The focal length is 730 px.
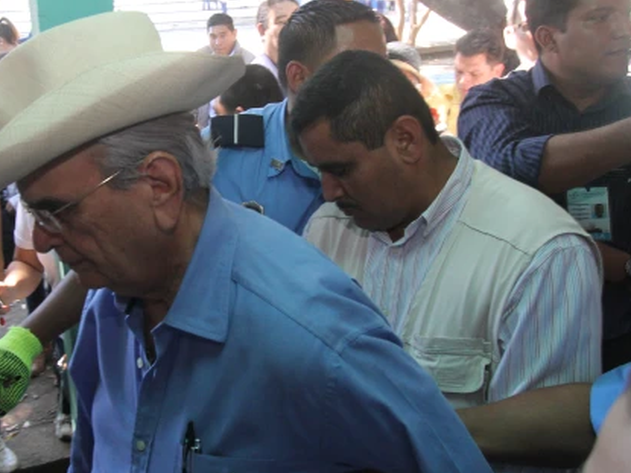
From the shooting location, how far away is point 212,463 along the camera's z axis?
127 centimetres

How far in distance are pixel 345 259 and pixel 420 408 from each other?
759 millimetres

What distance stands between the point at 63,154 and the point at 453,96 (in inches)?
195

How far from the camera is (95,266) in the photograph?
50.9 inches

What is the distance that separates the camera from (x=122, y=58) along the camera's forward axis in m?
1.37

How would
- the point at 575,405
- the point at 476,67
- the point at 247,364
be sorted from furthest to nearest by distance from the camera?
the point at 476,67 > the point at 575,405 > the point at 247,364

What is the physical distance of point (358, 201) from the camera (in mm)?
1790

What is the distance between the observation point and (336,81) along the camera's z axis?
1.77 metres

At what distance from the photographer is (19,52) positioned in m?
1.39

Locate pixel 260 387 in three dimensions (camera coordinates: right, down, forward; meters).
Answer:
(-0.09, 0.25, 1.24)

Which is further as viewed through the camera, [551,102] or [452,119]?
[452,119]

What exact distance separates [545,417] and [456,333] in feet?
0.80

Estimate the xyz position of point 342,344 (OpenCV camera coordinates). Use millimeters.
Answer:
(41, 172, 1201)

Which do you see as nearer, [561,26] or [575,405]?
[575,405]

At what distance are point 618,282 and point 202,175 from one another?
60.4 inches

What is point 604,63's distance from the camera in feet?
7.51

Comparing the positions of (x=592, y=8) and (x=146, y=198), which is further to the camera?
(x=592, y=8)

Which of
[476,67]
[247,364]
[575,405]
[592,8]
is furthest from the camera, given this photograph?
[476,67]

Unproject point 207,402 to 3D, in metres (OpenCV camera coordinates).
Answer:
(-0.19, 0.28, 1.26)

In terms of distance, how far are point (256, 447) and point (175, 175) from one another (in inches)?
19.6

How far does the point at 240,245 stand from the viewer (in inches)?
51.8

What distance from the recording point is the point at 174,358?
1.30 m

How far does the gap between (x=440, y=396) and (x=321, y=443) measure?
0.71 feet
